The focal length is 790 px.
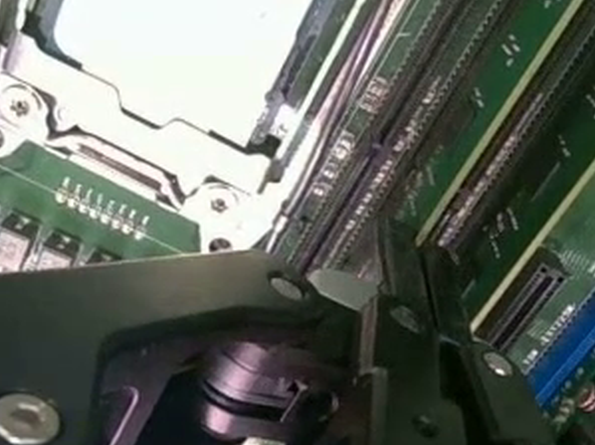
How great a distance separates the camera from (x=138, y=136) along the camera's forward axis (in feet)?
0.567

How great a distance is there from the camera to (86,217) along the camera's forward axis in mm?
188

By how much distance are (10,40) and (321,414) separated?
3.96 inches

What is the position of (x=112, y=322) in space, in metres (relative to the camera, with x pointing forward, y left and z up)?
(0.091, 0.021, -0.012)

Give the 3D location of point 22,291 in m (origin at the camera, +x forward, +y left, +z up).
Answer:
(0.090, 0.031, -0.008)

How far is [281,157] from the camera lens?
17.4 cm

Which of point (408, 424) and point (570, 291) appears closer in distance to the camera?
point (408, 424)

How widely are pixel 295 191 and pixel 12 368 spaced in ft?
0.352

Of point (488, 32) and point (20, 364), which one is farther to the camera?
point (488, 32)

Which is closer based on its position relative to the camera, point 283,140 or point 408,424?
point 408,424

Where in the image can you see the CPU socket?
[196, 0]

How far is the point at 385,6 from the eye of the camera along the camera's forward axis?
16.0 cm

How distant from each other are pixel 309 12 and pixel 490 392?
83 millimetres

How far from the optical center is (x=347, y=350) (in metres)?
0.122

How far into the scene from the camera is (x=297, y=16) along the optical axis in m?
0.159

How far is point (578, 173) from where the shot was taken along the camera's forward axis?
145 mm

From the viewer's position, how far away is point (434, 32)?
163mm

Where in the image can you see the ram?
(526, 52)
